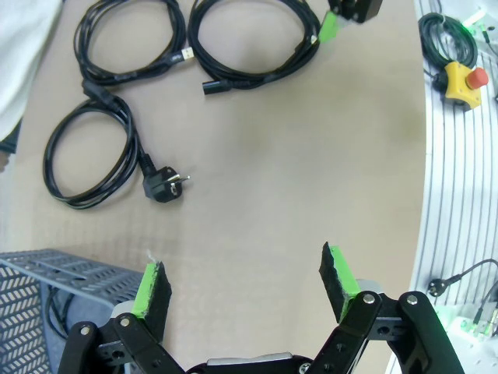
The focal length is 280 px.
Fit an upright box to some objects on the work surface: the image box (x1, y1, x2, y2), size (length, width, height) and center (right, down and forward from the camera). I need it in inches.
1. black power cable: [43, 81, 189, 210], [7.6, 6.4, 1.3], [-7.5, -0.9, 12.3] in

